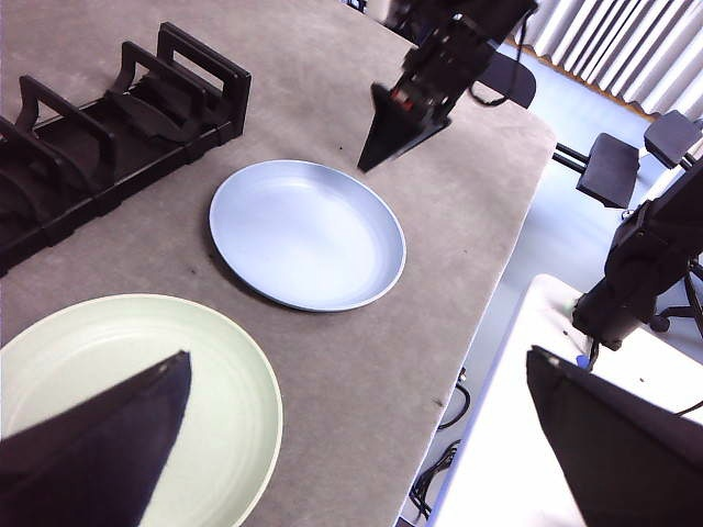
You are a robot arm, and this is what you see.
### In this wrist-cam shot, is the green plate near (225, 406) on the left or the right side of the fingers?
left

